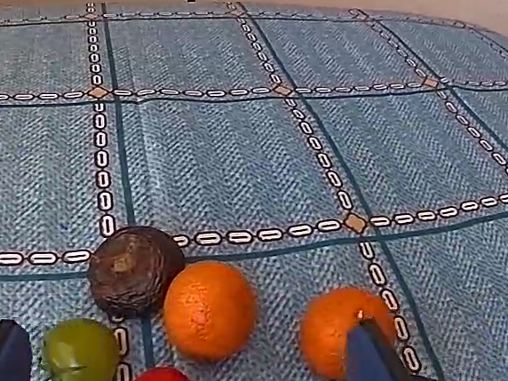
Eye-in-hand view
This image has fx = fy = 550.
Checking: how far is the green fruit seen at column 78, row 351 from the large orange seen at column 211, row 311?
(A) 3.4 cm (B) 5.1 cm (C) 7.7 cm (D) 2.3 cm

B

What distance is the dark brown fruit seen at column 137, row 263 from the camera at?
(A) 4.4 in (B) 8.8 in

B

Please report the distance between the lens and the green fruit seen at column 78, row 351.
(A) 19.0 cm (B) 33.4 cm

A

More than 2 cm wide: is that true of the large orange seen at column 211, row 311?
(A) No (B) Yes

B

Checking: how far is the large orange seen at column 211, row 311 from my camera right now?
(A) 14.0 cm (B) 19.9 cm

B

